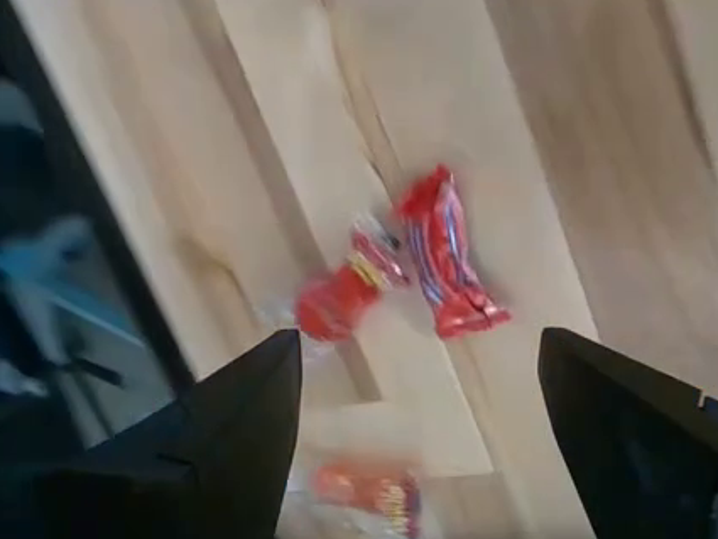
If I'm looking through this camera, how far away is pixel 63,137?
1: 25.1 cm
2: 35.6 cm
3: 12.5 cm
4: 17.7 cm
1: 25.1 cm

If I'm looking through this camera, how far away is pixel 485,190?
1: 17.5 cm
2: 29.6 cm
1: 17.5 cm

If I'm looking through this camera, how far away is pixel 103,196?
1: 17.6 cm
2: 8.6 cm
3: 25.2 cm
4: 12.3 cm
3: 25.2 cm

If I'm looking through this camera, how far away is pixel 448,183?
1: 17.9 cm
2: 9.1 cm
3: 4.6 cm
1: 17.9 cm

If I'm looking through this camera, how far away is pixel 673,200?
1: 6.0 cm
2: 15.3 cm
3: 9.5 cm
2: 15.3 cm

